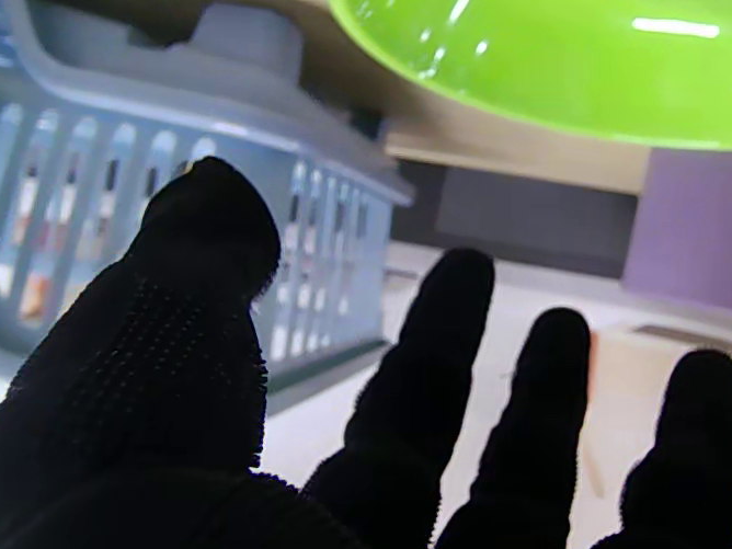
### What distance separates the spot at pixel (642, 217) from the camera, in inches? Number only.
10.5

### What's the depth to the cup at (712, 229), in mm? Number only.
240

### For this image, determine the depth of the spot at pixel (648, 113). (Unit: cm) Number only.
18.8

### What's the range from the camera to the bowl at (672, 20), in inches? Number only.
6.8

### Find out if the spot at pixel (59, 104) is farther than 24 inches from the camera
No

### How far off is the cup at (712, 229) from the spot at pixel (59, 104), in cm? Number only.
31.1

